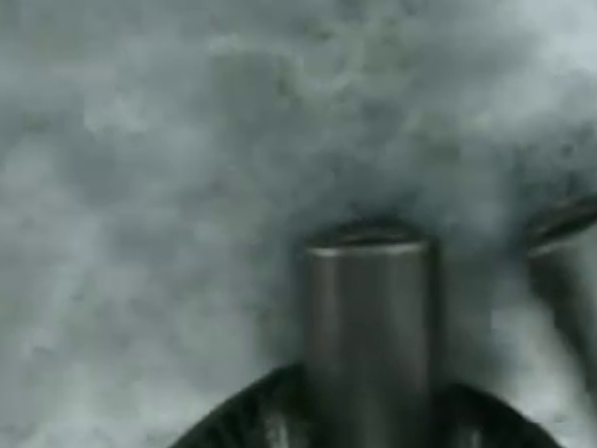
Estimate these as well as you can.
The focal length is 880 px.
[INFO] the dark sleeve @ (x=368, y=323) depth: 0.111 metres
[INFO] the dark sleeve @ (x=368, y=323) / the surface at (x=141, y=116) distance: 0.045 metres
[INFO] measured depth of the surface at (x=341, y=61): 0.124 metres
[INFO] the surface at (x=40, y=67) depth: 0.130 metres
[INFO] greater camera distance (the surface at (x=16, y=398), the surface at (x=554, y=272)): the surface at (x=16, y=398)
